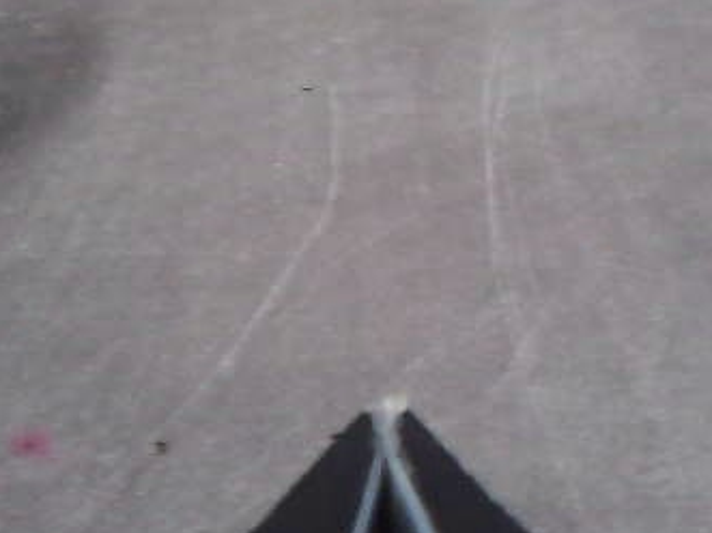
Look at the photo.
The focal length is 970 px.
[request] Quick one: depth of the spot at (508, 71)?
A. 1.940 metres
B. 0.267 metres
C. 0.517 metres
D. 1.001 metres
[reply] C
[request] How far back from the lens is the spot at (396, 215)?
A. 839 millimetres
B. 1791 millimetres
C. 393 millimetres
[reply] C
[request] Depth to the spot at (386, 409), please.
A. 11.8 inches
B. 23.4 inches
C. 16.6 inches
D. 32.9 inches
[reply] A
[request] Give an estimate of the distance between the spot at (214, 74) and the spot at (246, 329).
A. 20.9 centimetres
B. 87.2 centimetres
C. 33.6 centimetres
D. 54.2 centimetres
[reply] A
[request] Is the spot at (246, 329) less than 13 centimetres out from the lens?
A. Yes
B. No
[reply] B
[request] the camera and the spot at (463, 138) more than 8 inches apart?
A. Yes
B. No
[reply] A
